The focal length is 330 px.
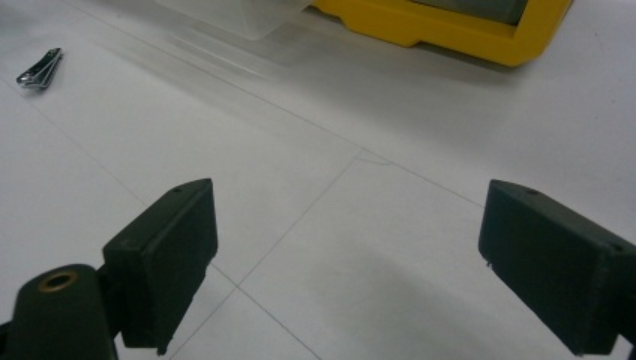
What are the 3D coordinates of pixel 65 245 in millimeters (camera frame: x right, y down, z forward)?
(-121, 31, 155)

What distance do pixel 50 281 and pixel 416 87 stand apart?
0.195 metres

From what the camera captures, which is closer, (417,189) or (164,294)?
(164,294)

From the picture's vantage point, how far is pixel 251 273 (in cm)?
14.0

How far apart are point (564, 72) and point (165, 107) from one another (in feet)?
0.829

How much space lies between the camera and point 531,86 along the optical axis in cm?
19.4

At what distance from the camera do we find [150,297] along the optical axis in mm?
64

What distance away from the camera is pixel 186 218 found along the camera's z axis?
0.077 metres

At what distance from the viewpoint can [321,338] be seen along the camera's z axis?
0.122 metres

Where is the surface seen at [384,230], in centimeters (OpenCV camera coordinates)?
(3.0, 2.3, 14.7)

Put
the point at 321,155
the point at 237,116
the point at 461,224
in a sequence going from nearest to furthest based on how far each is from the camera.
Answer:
the point at 461,224, the point at 321,155, the point at 237,116

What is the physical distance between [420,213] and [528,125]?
0.280 ft

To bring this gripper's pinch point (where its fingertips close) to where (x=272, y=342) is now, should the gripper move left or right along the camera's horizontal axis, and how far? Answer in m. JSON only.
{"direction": "left", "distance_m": 0.026}

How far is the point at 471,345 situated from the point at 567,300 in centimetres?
6.0

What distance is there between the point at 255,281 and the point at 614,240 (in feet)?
0.381

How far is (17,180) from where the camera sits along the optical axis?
0.597 feet

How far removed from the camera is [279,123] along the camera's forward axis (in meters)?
0.193

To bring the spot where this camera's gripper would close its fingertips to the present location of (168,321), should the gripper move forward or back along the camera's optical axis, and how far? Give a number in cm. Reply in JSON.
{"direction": "back", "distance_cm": 4.4}

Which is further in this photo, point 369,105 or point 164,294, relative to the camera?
point 369,105

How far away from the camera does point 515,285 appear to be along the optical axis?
0.082 m

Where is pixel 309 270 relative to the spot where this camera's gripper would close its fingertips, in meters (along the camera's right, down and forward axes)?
(-0.012, 0.032, 0.026)

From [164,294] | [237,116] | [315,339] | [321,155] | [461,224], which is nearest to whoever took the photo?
[164,294]

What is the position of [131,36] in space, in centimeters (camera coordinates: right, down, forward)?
(-15.7, -12.0, 27.3)

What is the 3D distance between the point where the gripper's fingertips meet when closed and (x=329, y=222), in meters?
0.041

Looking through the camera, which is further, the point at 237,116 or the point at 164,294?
the point at 237,116

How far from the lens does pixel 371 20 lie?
226 mm

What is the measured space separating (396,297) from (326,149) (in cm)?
8.5
